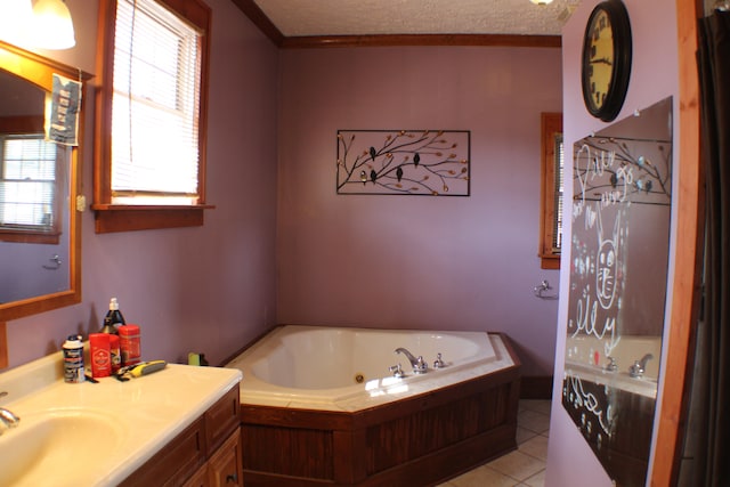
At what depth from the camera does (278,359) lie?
3.17m

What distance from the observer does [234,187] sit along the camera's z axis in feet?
9.65

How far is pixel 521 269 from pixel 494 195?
0.60m

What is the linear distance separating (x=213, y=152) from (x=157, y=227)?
0.68 meters

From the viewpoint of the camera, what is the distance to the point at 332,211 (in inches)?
147

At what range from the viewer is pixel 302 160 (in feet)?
12.3

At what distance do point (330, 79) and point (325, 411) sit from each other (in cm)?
246

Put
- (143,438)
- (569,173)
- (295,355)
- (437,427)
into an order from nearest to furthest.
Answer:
(143,438) → (569,173) → (437,427) → (295,355)

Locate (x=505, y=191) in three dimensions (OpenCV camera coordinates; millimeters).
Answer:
(1055, -393, 3682)

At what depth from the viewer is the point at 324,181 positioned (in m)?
3.73

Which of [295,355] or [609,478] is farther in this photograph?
[295,355]

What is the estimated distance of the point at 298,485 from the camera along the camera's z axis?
7.79 feet

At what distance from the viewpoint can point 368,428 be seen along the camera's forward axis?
2350 millimetres

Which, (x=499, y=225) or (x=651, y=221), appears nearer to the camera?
(x=651, y=221)

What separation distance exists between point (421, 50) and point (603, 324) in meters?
2.75

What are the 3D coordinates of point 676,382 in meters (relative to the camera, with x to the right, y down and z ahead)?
(0.66, 0.29, 1.04)

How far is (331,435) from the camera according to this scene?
2.31 m

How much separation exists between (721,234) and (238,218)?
101 inches

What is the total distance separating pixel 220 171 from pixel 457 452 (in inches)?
80.3

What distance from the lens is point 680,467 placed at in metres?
1.04

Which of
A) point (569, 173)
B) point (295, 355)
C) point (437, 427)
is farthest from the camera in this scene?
point (295, 355)

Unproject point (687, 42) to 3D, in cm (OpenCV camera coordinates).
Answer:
(67, -42, 102)

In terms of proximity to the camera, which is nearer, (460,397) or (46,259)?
(46,259)
